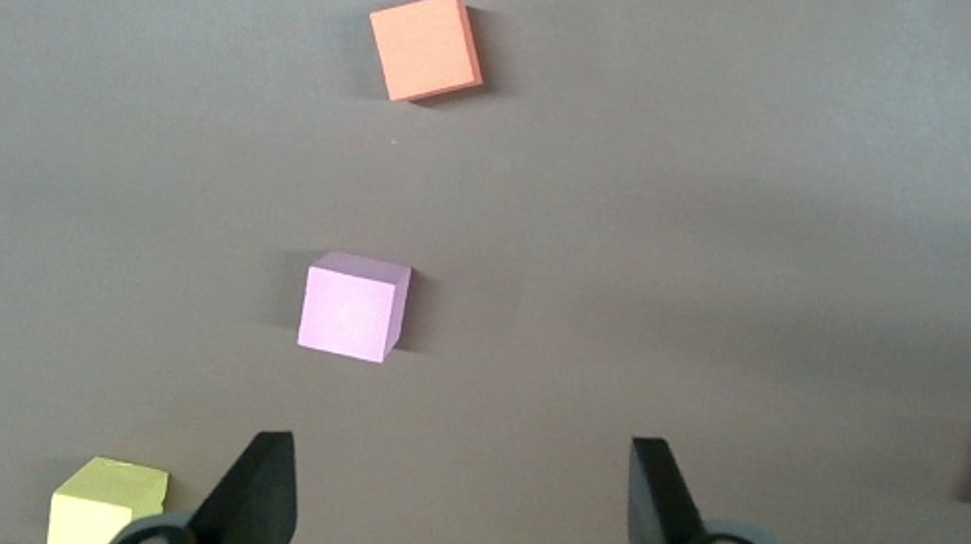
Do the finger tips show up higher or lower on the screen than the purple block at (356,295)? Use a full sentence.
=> The finger tips are lower in the 2D image.
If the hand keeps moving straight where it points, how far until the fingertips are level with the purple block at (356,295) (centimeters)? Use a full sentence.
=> Only counting the approach direction, the purple block at (356,295) is forward of the fingertip plane by 37 centimeters.
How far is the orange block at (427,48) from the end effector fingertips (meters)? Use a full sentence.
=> Distance from the claw tips to the orange block at (427,48) is estimated at 0.39 meters.
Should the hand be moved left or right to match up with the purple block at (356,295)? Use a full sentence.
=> With respect to the fingers, the purple block at (356,295) is located on the left.
